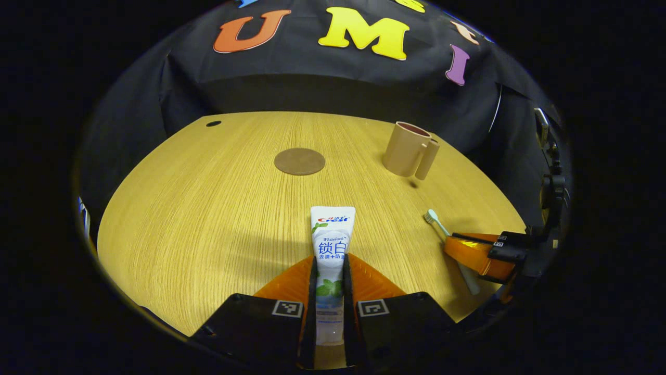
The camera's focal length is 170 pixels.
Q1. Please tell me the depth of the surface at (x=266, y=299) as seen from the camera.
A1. Estimated at 6.6 centimetres.

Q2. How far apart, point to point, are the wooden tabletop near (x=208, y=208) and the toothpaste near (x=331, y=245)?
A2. They're about 16.7 centimetres apart.

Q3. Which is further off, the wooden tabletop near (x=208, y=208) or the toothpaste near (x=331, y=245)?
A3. The wooden tabletop sits farther back.

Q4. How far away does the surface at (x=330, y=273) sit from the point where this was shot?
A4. Depth: 12.5 centimetres.

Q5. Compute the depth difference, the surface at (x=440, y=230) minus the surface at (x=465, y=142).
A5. -46.6 centimetres.

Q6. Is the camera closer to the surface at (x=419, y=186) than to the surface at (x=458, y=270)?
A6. No.

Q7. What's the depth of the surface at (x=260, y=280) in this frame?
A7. The camera is 12.7 centimetres from the surface at (x=260, y=280).

